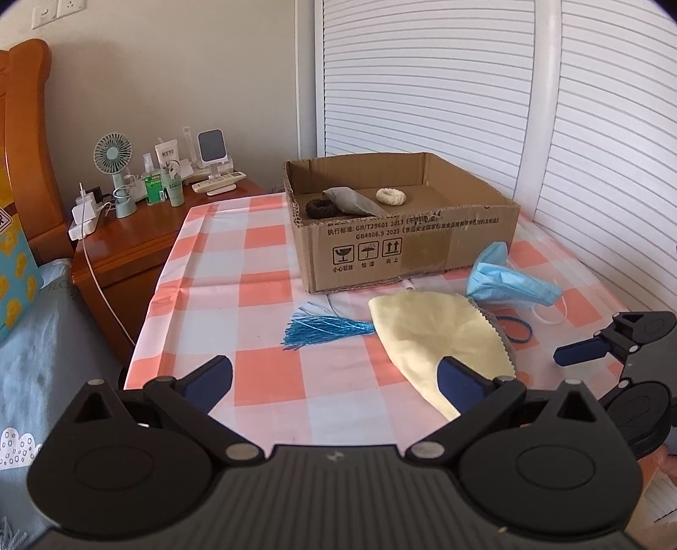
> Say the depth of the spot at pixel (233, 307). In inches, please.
11.7 inches.
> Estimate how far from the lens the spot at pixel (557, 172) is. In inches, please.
16.0 inches.
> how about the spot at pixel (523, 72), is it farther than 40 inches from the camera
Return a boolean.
False
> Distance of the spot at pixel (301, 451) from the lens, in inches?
2.2 inches.
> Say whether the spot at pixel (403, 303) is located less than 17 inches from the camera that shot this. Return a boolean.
True
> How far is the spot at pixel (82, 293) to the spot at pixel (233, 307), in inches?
17.0 inches.
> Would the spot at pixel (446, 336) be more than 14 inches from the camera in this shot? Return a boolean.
False
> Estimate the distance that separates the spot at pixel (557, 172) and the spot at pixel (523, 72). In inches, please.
7.8 inches.
